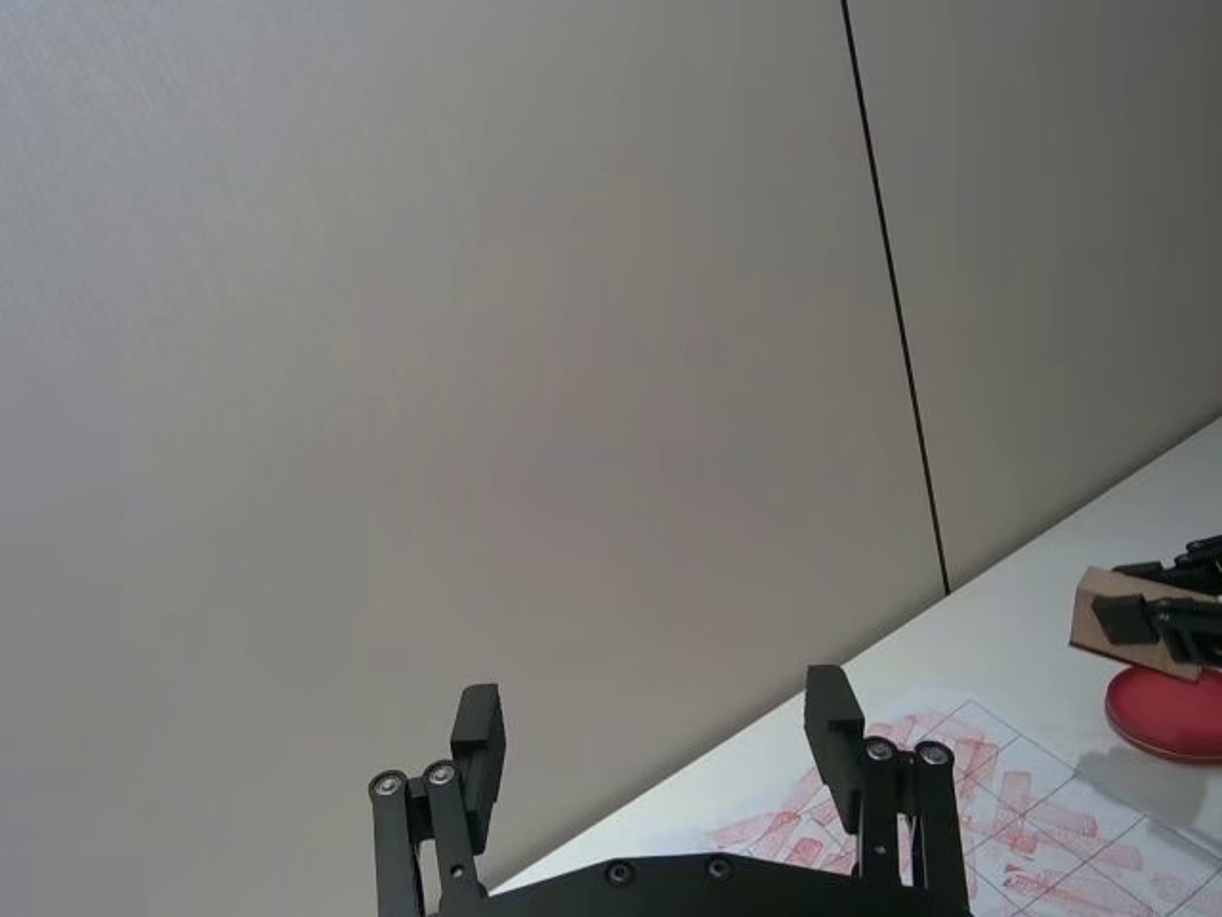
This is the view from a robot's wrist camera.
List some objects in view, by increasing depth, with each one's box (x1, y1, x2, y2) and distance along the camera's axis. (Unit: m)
white paper sheet: [645, 690, 1222, 917]; 0.330 m
red round object: [1106, 667, 1222, 764]; 0.367 m

